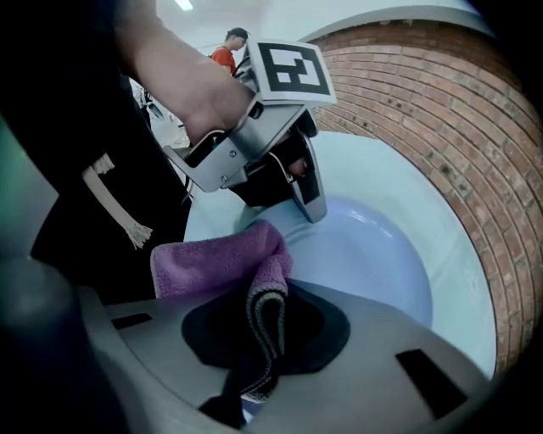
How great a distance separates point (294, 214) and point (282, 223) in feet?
0.06

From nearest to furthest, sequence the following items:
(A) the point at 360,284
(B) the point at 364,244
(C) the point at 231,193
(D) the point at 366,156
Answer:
(A) the point at 360,284 < (B) the point at 364,244 < (C) the point at 231,193 < (D) the point at 366,156

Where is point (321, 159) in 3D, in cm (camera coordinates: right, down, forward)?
(12.6, -13.8, 29.0)

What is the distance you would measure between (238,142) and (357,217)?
170 mm

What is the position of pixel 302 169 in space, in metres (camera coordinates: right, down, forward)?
(0.027, -0.040, 0.104)

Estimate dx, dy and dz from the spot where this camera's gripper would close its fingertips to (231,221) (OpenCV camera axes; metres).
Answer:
(-0.046, -0.045, 0.061)

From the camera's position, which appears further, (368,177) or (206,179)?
(368,177)

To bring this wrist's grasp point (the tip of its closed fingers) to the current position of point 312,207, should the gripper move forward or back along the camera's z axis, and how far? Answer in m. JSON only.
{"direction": "forward", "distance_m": 0.023}

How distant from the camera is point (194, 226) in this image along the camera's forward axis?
16.1 cm

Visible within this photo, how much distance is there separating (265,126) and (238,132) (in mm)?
16

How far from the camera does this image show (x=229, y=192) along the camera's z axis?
0.20 meters

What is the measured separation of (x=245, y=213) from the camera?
0.17 m

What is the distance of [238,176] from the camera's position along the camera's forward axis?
0.10m

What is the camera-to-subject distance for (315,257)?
142mm

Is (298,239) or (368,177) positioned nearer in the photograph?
(298,239)

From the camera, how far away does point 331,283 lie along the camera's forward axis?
12.5cm

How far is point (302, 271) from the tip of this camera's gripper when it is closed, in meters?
0.05

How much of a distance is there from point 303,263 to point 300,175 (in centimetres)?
9.5

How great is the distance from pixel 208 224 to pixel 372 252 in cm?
22.3

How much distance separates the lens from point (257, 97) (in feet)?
0.18

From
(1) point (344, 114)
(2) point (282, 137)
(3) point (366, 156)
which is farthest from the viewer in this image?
(1) point (344, 114)

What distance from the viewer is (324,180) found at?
0.786 feet

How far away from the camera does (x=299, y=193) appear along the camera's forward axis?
0.11 metres

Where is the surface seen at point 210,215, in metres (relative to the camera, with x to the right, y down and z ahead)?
(-0.086, 0.000, 0.173)

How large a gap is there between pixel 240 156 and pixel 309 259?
127 millimetres

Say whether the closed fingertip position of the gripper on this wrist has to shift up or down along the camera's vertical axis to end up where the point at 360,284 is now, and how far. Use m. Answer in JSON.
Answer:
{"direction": "down", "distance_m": 0.027}

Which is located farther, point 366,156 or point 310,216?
point 366,156
